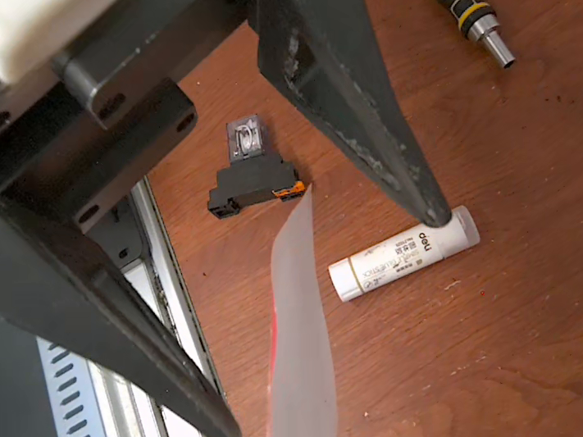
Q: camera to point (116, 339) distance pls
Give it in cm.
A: 12.3 cm
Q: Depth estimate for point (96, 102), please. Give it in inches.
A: 4.8 in
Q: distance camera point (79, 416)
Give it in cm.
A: 42.4 cm
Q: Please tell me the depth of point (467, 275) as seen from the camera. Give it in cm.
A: 37.2 cm
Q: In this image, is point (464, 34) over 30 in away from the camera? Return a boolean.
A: false
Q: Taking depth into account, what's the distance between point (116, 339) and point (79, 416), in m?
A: 0.347 m
